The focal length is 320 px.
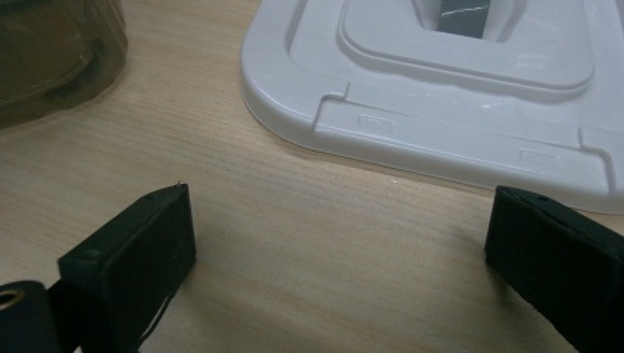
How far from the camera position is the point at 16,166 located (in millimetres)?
113

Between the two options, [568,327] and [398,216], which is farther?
[398,216]

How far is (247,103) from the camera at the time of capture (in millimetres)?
122

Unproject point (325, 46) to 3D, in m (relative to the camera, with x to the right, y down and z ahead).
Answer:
(0.006, -0.053, 0.130)

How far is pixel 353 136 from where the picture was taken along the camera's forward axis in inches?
4.20

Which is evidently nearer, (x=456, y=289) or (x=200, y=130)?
(x=456, y=289)

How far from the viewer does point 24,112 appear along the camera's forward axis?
12.1cm

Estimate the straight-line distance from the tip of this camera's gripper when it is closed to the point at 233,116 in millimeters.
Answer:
50

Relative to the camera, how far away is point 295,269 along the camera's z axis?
9.6 cm

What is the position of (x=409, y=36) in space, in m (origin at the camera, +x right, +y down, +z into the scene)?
(0.039, -0.055, 0.126)

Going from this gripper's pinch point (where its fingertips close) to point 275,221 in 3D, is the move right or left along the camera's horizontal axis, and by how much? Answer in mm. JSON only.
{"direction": "left", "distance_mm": 20}

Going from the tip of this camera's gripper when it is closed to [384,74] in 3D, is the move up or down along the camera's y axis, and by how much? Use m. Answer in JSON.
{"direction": "up", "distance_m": 0.046}

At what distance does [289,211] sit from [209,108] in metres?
0.054

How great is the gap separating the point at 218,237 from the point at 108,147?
0.056 meters

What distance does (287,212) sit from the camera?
105 mm

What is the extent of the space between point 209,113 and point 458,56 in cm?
9.8

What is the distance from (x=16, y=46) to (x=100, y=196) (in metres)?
0.060

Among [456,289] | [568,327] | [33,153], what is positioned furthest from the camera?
[33,153]

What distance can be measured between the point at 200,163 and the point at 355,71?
6.8 cm

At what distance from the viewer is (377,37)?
0.126 m

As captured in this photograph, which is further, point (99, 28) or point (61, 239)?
point (99, 28)

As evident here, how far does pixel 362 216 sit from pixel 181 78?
93mm

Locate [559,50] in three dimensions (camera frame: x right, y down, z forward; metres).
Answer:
(0.096, -0.049, 0.123)

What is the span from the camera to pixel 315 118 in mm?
108

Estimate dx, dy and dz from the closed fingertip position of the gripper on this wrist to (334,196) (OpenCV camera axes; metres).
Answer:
(-0.001, 0.000, -0.005)

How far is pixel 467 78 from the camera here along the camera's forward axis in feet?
0.388

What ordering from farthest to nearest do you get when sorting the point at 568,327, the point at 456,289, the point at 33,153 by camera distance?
1. the point at 33,153
2. the point at 456,289
3. the point at 568,327
